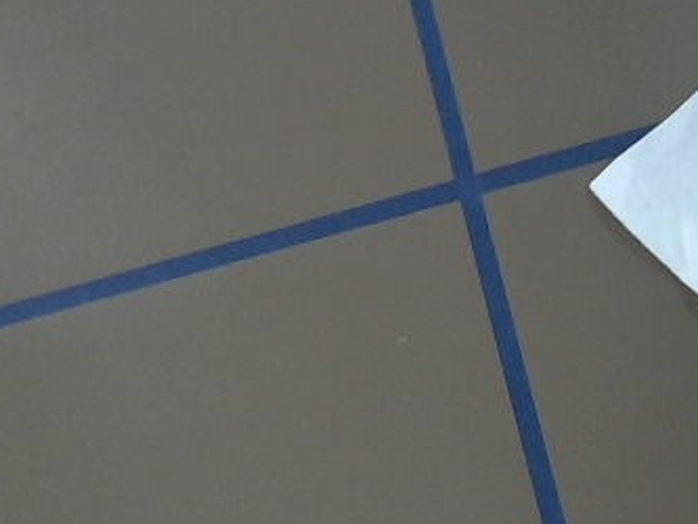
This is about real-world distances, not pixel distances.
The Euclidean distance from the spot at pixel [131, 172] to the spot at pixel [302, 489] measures 6.7 inches.
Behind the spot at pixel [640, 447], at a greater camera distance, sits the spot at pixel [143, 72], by 2.9 inches.
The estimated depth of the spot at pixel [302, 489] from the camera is 17.4 inches.
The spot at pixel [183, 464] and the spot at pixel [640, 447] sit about 8.1 inches from each other.
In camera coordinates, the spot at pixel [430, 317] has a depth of 17.3 inches.
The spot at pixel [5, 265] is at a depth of 19.2 inches.
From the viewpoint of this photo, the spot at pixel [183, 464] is 17.9 inches away.
